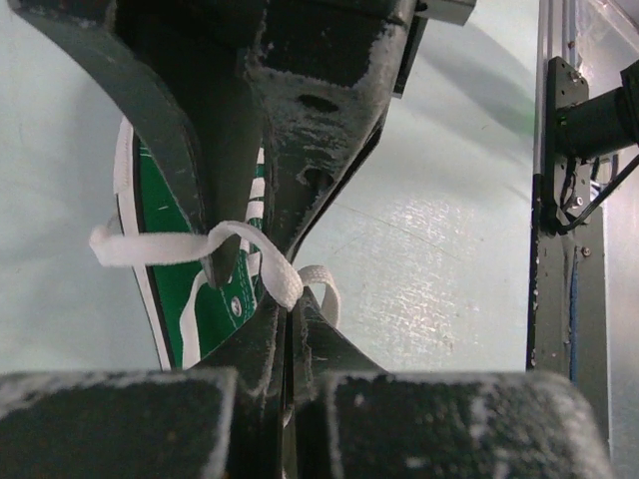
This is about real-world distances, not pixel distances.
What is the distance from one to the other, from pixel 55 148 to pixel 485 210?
35.3cm

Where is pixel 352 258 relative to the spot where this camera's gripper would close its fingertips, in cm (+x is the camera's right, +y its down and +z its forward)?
(3.4, -0.4, 16.7)

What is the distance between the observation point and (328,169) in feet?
0.328

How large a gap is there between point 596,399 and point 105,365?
45.8cm

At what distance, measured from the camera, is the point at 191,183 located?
122mm

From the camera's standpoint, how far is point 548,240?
454 mm

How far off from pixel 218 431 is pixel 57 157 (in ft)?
0.785

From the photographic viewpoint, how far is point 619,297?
506 millimetres

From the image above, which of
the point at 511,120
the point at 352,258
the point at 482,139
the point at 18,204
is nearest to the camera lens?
the point at 18,204

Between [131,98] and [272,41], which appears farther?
[131,98]

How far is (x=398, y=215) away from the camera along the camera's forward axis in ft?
1.145

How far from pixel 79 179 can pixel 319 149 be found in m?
0.186

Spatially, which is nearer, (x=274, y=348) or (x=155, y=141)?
(x=274, y=348)

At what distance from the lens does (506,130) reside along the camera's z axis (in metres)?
0.457

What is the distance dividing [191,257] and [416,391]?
120mm

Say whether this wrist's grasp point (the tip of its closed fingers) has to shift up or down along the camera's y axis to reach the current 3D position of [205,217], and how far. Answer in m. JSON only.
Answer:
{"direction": "up", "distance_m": 0.025}

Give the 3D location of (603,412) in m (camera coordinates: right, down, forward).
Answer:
(0.285, 0.174, 0.443)

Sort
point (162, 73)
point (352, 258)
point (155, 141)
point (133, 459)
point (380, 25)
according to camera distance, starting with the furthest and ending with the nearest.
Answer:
point (352, 258) → point (155, 141) → point (162, 73) → point (380, 25) → point (133, 459)

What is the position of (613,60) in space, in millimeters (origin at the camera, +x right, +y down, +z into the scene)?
(416, -254, 625)

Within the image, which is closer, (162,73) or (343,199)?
(162,73)

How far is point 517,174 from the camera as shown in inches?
17.77

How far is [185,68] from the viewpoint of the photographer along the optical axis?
96 mm

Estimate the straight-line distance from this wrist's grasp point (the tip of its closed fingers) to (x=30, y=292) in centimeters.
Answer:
14.4

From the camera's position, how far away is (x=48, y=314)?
20.6 cm

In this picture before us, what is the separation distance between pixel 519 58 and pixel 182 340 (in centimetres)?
48.8

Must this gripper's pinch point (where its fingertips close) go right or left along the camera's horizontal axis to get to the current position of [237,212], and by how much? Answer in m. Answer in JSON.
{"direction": "left", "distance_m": 0.021}

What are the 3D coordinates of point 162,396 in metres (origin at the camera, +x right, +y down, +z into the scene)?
(-0.012, 0.012, 0.032)
